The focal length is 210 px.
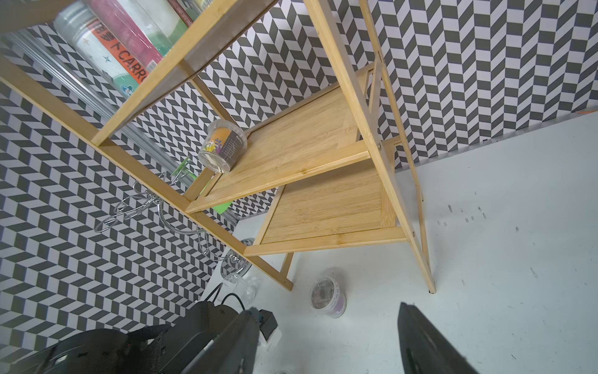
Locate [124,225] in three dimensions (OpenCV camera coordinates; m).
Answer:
(-0.585, 0.094, 0.659)

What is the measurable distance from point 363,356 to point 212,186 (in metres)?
0.37

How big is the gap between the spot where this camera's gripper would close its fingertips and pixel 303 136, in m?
0.23

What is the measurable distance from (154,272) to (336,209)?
0.71 metres

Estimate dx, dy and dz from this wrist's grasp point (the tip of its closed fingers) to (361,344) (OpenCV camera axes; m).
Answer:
(0.091, 0.197, 0.273)

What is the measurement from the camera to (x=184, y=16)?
0.665 feet

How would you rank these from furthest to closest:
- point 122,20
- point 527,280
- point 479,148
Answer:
1. point 479,148
2. point 527,280
3. point 122,20

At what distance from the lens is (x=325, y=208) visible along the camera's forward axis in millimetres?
377

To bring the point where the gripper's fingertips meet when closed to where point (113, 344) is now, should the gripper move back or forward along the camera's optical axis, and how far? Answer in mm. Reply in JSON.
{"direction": "forward", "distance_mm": 108}

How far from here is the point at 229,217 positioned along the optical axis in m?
0.86

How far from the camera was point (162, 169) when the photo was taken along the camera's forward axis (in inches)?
30.54

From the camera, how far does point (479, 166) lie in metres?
0.47

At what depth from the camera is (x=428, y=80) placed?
0.46 metres

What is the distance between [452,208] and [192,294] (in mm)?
909

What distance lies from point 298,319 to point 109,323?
1.870 ft

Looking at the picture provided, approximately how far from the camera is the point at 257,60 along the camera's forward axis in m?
0.51

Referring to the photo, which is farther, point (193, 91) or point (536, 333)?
point (193, 91)

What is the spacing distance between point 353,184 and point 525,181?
33.8 centimetres

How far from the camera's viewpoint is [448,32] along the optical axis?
39.9 centimetres

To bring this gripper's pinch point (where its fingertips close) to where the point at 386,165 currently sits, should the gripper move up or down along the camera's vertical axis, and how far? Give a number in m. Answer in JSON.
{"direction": "up", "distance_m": 0.076}

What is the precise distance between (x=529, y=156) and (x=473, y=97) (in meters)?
0.16

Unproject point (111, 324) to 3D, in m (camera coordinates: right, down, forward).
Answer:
(-0.565, 0.347, 0.594)

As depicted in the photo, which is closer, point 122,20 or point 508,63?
point 122,20

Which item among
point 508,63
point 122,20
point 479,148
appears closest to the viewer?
point 122,20

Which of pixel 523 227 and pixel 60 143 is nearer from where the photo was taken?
pixel 523 227

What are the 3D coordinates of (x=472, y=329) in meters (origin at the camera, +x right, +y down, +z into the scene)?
(0.242, 0.189, 0.310)

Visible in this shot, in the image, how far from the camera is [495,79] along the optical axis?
435 mm
